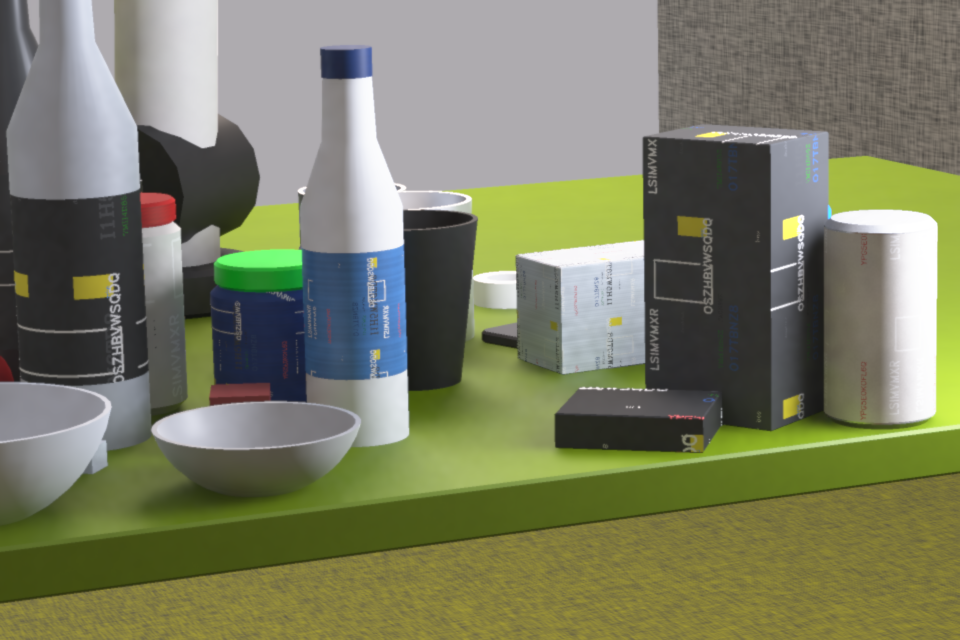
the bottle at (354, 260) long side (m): 0.23
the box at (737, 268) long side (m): 0.18
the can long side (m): 0.13
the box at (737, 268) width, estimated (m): 0.11
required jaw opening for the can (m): 0.06
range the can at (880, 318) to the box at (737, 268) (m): 0.09
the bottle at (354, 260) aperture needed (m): 0.06
